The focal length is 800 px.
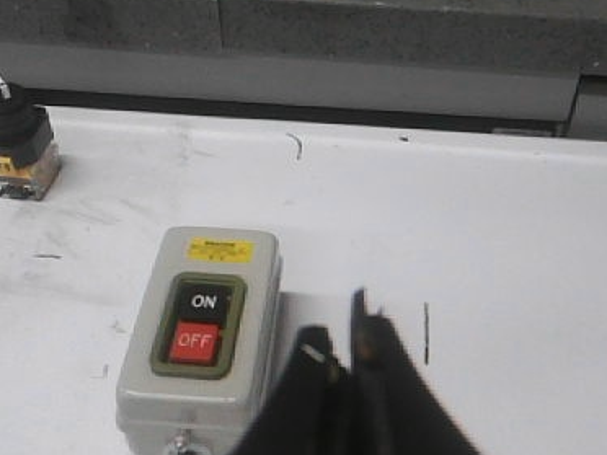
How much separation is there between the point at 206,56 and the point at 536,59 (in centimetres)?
20.3

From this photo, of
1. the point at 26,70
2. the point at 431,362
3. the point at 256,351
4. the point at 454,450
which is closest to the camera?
the point at 454,450

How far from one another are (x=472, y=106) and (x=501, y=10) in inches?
3.21

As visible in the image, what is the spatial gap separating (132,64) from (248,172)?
0.108 metres

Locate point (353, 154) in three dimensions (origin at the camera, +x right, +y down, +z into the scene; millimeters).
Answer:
(31, -46, 502)

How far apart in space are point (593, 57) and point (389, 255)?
0.167 meters

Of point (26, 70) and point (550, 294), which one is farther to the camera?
point (26, 70)

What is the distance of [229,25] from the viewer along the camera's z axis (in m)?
0.471

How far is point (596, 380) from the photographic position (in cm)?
38.9

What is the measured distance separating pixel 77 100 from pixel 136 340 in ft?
0.825

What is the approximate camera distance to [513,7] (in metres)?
0.450

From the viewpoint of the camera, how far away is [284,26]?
18.39 inches

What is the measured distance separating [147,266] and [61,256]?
0.157 feet

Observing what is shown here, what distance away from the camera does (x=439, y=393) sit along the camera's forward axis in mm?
384

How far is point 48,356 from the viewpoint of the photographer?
0.400 meters

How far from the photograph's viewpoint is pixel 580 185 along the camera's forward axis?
0.483 m

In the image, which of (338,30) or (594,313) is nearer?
(594,313)

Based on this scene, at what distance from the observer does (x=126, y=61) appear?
0.516 metres

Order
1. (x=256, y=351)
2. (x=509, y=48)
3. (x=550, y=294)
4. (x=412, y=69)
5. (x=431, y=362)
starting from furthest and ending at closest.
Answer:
(x=412, y=69), (x=509, y=48), (x=550, y=294), (x=431, y=362), (x=256, y=351)

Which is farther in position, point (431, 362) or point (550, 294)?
point (550, 294)

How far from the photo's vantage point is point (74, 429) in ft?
1.222

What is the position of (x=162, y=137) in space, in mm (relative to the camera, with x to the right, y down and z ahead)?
(-90, -57, 512)

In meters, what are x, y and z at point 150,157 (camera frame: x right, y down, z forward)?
(-0.094, -0.044, 0.499)
